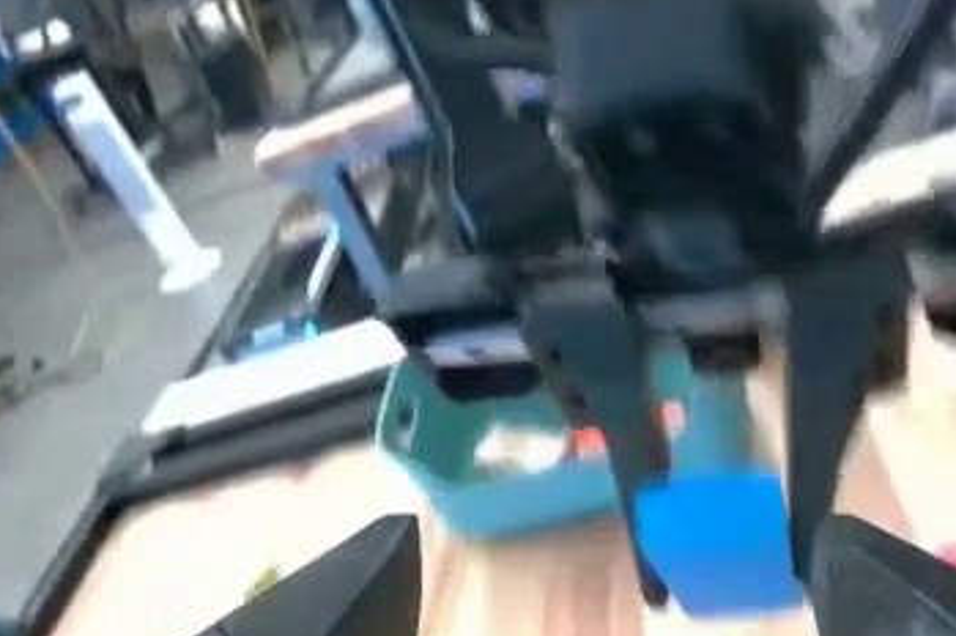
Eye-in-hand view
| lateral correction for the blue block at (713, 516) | right |
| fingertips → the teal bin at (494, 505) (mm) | 374 |
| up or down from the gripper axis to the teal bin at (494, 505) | down |
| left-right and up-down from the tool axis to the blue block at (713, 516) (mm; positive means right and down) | (25, 30) |
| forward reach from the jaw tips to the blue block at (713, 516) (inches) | 2.8 |
